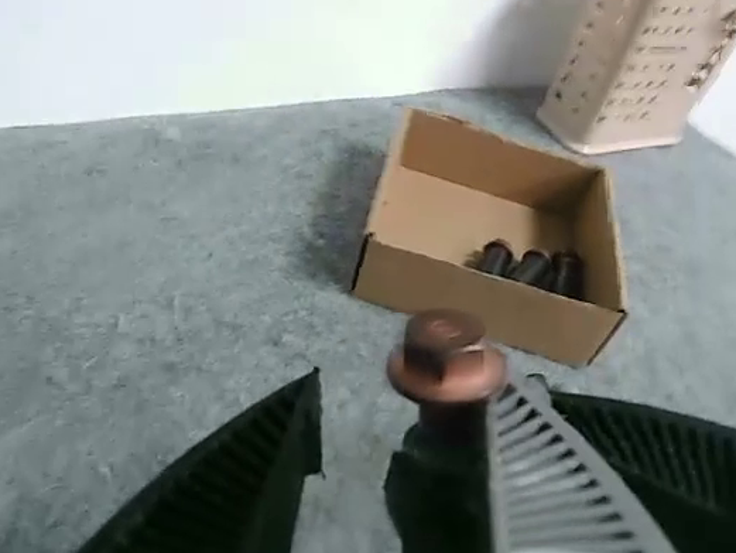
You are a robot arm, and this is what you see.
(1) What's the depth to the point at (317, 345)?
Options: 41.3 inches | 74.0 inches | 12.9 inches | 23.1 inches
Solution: 12.9 inches
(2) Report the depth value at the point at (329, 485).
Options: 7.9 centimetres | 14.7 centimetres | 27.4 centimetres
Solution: 27.4 centimetres
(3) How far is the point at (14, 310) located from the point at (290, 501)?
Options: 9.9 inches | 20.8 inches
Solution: 9.9 inches
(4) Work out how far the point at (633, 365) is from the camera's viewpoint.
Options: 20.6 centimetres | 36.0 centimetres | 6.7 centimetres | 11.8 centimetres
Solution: 36.0 centimetres
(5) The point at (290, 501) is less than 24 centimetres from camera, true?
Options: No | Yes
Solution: Yes
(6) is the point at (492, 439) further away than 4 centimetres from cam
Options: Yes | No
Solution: Yes
